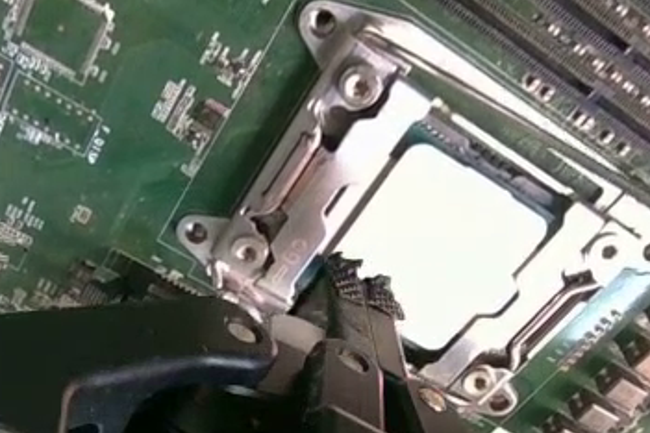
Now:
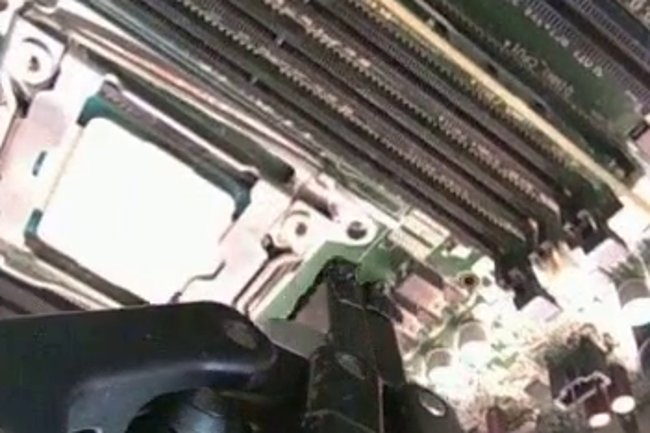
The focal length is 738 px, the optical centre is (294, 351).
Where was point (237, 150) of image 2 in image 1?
[554, 172]
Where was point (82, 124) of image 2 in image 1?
[396, 154]
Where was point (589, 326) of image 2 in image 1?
out of view
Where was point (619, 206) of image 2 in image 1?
out of view
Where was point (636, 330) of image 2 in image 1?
out of view
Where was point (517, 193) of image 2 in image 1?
out of view
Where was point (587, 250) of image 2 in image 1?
out of view
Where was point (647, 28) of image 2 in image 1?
out of view
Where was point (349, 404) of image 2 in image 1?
on the gripper
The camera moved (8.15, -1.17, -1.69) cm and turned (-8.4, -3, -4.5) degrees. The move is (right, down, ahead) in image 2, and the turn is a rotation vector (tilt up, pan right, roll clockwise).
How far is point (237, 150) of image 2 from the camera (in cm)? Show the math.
Match in image 1: (554, 172)
Lens distortion: small
With the camera's turn undone = (554, 172) rotated by (8.4, 3, 4.5) degrees = (630, 72)
Disparity in x = 630 − 237 = 393 px
Pixels from centre = 630 − 294 = 336 px
Depth = (focal length × move right − pixels from centre × move ahead) / disparity = (738 × 8.15 − 336 × (-1.69)) / 393 = (6014.7 − (-567.84)) / 393 = 6582.54 / 393 = 16.7 cm
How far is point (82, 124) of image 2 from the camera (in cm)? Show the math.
Match in image 1: (396, 154)
Lens distortion: small
With the camera's turn undone = (396, 154) rotated by (8.4, 3, 4.5) degrees = (463, 41)
Disparity in x = 463 − 82 = 381 px
Pixels from centre = 463 − 294 = 169 px
Depth = (focal length × move right − pixels from centre × move ahead) / disparity = (738 × 8.15 − 169 × (-1.69)) / 381 = (6014.7 − (-285.61)) / 381 = 6300.31 / 381 = 16.5 cm
